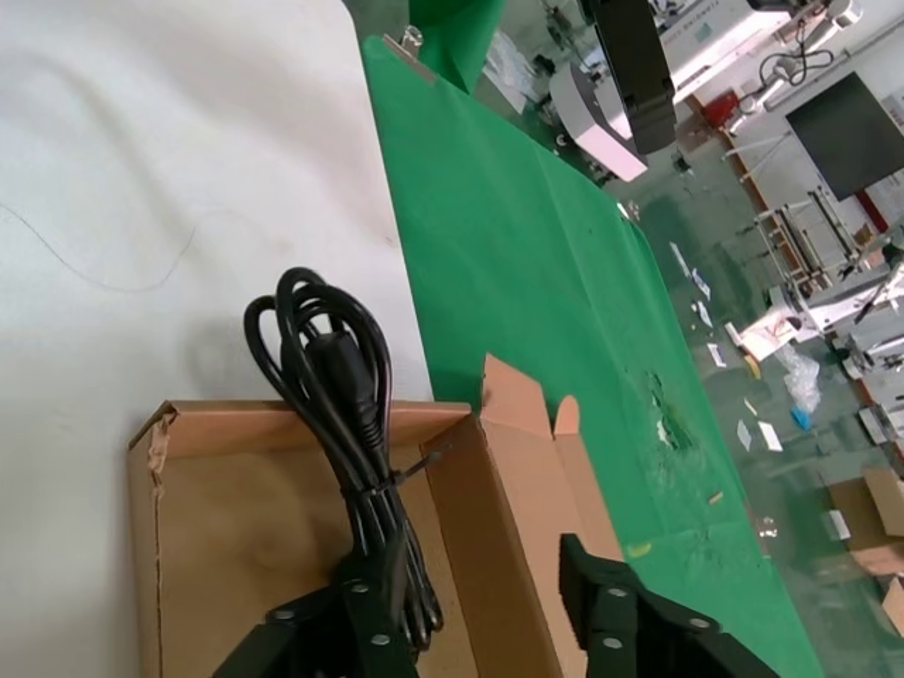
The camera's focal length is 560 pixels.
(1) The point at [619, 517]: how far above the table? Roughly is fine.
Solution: 16 mm
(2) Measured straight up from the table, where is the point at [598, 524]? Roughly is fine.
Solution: 20 mm
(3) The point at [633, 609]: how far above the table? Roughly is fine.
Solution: 191 mm
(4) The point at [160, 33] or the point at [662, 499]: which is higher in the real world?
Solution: the point at [662, 499]
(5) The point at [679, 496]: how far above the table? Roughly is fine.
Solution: 25 mm
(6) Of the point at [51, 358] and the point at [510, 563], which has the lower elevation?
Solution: the point at [51, 358]
